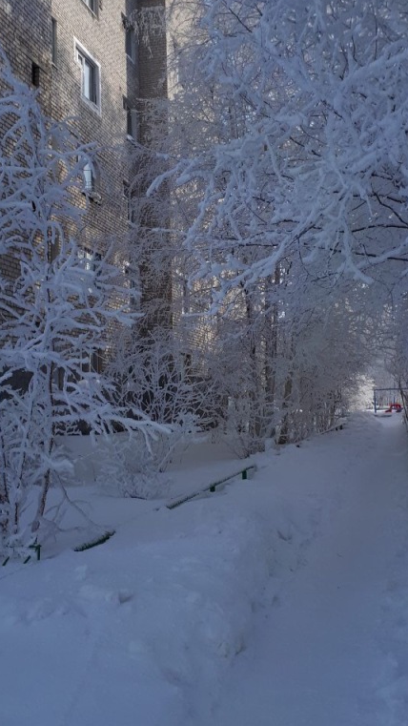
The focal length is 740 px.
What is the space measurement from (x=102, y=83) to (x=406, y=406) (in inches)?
649

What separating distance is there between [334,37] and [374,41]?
0.31 m

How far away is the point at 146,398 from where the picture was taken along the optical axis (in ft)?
41.9

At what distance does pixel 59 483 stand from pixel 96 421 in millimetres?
912

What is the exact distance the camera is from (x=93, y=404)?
5.14m

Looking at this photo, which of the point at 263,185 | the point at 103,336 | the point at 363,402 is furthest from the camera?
the point at 363,402

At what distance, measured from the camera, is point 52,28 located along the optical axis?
16.0 meters

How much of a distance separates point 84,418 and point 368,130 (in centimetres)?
265

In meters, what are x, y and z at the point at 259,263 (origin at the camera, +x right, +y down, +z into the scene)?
(0.31, -0.55, 4.07)

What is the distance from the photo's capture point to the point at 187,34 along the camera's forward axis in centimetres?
1125

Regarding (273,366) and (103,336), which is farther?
(273,366)

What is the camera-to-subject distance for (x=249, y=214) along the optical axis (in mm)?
5859

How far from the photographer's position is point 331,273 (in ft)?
20.0

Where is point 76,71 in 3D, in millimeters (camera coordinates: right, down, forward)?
(-2970, -6808, 16995)

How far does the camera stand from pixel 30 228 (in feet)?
18.0

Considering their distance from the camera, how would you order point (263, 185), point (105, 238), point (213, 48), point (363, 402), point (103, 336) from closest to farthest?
point (213, 48)
point (263, 185)
point (103, 336)
point (105, 238)
point (363, 402)

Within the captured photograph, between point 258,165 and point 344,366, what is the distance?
502 inches

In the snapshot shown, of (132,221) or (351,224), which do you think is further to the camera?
(132,221)

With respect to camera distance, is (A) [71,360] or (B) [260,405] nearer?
(A) [71,360]

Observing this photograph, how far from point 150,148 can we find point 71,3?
577 centimetres

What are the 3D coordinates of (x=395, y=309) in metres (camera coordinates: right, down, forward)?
(2.12, -0.59, 8.13)

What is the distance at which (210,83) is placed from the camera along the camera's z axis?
11094 millimetres

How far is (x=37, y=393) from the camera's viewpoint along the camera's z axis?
17.5ft
